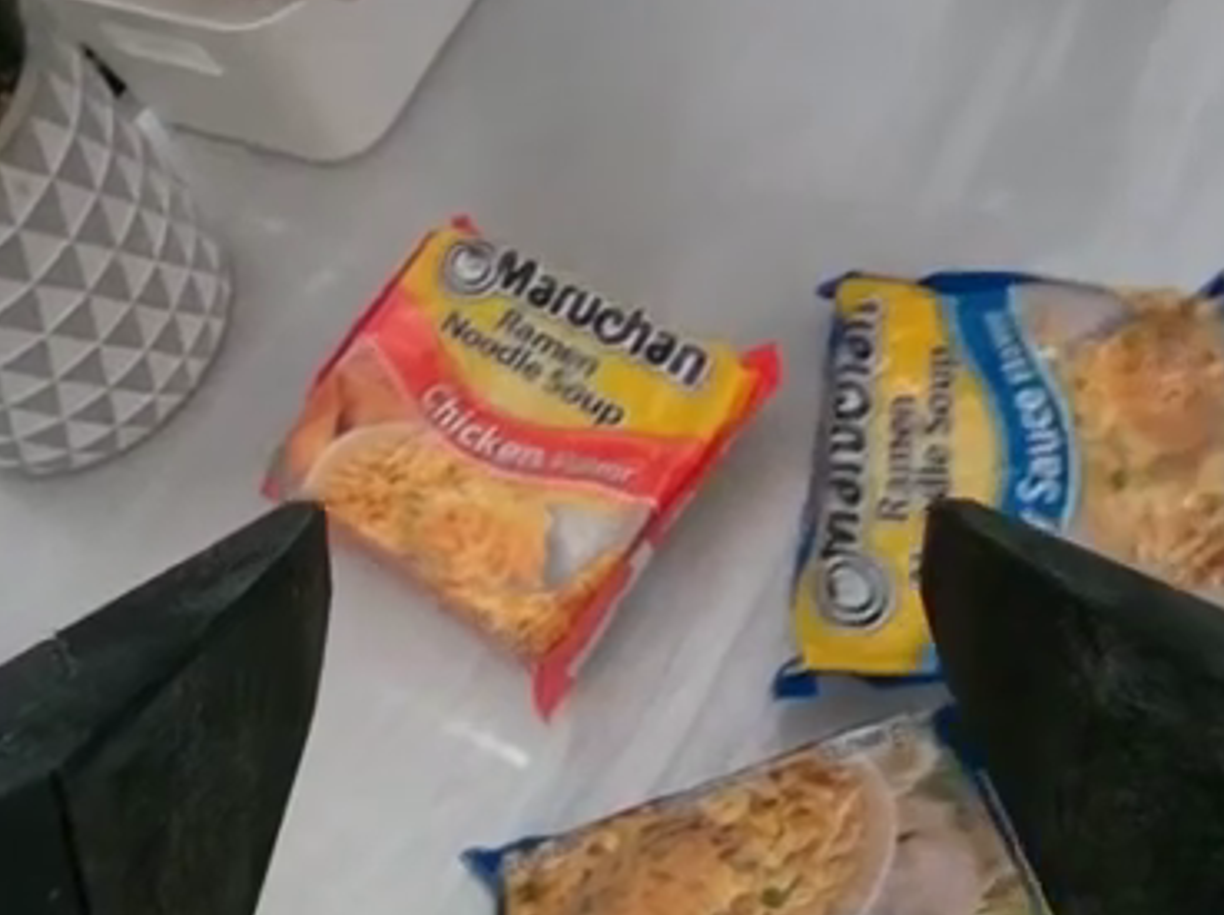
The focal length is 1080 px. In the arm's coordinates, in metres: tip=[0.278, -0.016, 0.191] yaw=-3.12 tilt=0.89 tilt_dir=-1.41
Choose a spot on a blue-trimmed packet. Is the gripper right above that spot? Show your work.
Blue-trimmed packet: pixel (771, 863)
Where the gripper would land: (721, 812)
Gap right in the picture ≈ 0.011 m
Gap up in the picture ≈ -0.011 m
Picture right, in the arm's axes = (cos(yaw), sin(yaw)) = (cos(-3.12), sin(-3.12)) = (-1.000, -0.022)
Picture up, in the arm's axes = (-sin(yaw), cos(yaw)) = (0.022, -1.000)
Move = gap right * picture right + gap up * picture up = 0.011 * (-1.000, -0.022) + (-0.011) * (0.022, -1.000) = (-0.011, 0.011) m
Target = tip + move = (0.278, -0.016) + (-0.011, 0.011) = (0.267, -0.005) m
Distance to move = sqrt((-0.011)^2 + 0.011^2) = 0.016 m
Lined up (within 0.02 m)? 0.016 < 0.02, so yes
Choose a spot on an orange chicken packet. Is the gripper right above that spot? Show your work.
Orange chicken packet: pixel (522, 449)
Where the gripper would land: (721, 812)
Gap right in the picture ≈ -0.050 m
Gap up in the picture ≈ 0.103 m
Picture right, in the arm's axes = (cos(yaw), sin(yaw)) = (cos(-3.12), sin(-3.12)) = (-1.000, -0.022)
Picture up, in the arm's axes = (-sin(yaw), cos(yaw)) = (0.022, -1.000)
Move = gap right * picture right + gap up * picture up = -0.050 * (-1.000, -0.022) + 0.103 * (0.022, -1.000) = (0.052, -0.102) m
Target = tip + move = (0.278, -0.016) + (0.052, -0.102) = (0.330, -0.118) m
Distance to move = sqrt(0.052^2 + (-0.102)^2) = 0.114 m
Lined up (within 0.02 m)? 0.114 >= 0.02, so no
